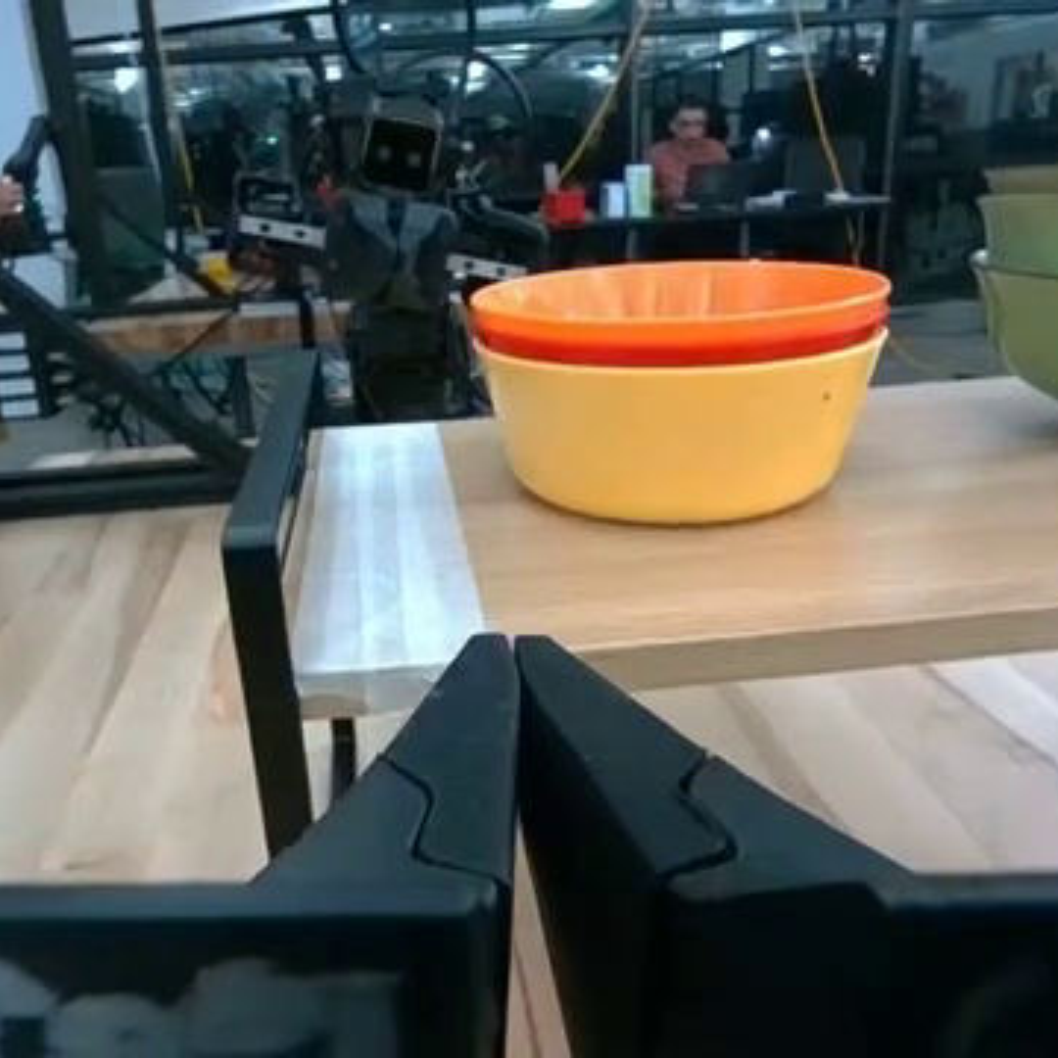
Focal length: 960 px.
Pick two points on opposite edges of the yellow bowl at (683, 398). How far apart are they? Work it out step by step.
Actual size ≈ 9.6 cm
Edge pixels: (506, 437), (853, 427)
Size in the image = sqrt((853 - 506)^2 + (437 - 427)^2) = 347 px
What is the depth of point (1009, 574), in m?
0.22
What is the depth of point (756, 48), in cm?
383.6
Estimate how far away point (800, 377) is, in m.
0.24
